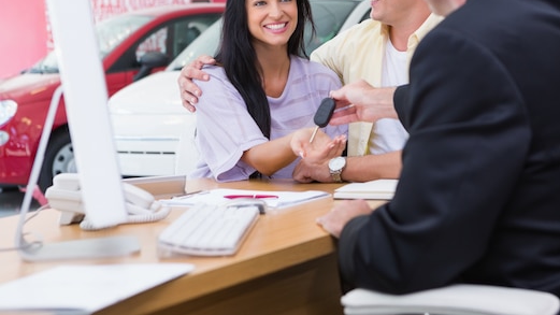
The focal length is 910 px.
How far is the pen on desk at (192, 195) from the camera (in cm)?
236.3
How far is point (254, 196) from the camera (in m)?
2.29
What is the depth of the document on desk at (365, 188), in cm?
226.6
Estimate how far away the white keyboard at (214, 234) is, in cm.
174.0
